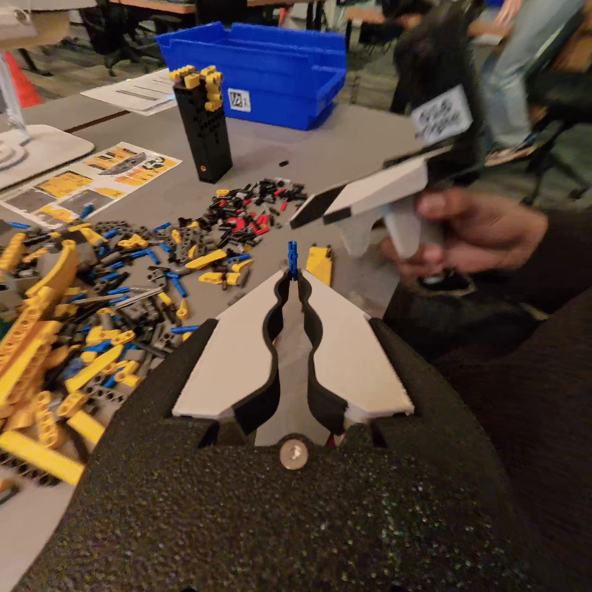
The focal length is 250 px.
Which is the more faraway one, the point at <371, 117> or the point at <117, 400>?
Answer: That would be the point at <371, 117>.
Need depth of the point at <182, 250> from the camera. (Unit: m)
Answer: Maybe 0.250 m.
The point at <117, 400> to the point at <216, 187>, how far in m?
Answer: I'd say 0.277 m.
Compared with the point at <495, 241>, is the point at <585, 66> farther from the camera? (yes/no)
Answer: yes
